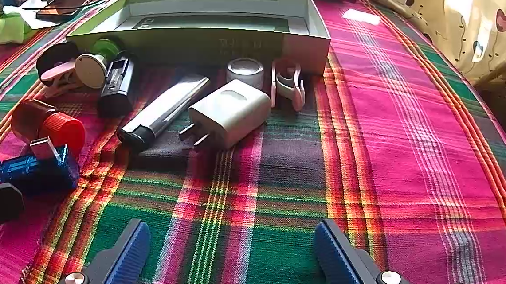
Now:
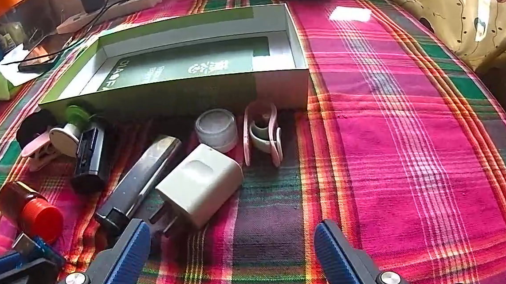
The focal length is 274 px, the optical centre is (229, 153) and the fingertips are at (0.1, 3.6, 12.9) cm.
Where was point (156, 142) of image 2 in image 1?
[184, 78]
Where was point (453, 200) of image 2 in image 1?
[448, 164]
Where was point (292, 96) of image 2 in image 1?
[313, 61]
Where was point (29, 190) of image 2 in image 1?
[49, 106]
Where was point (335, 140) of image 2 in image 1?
[347, 102]
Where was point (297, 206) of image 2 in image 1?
[316, 143]
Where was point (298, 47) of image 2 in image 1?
[320, 27]
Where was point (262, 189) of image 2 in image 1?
[285, 127]
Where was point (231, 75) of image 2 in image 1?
[263, 33]
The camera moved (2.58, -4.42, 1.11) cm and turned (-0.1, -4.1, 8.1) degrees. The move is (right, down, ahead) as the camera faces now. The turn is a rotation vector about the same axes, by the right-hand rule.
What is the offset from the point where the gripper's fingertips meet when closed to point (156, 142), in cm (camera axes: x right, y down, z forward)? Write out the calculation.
Match in image 1: (184, 78)
Lens distortion: small
Corrected for the turn = (184, 78) rotated by (0.1, 4.1, -8.1) degrees = (194, 84)
Shift in y = 84 - 142 = -58 px
Pixels from centre = 84 - 153 = -69 px
Depth = (focal length × move down - pixels from centre × move ahead) / shift = (274 × (-4.42) - (-69) × 1.11) / (-58) = (-1211.08 - (-76.59)) / (-58) = -1134.49 / (-58) = 19.6 cm
Right of the camera ≈ -5.4 cm
Down from the camera ≈ -0.8 cm
From the fingertips = (right, down, depth) - fingertips = (-5.4, -0.8, 19.6) - (0.1, 3.6, 12.9) = (-5.5, -4.4, 6.7) cm
Between the fingers? no
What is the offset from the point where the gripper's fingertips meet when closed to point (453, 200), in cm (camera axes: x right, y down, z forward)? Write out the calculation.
Match in image 1: (448, 164)
Lens distortion: too large to triangulate
Depth ≈ 12.6 cm
Right of the camera ≈ 14.0 cm
Down from the camera ≈ 2.9 cm
From the fingertips = (right, down, depth) - fingertips = (14.0, 2.9, 12.6) - (0.1, 3.6, 12.9) = (13.9, -0.7, -0.3) cm
Between the fingers? no
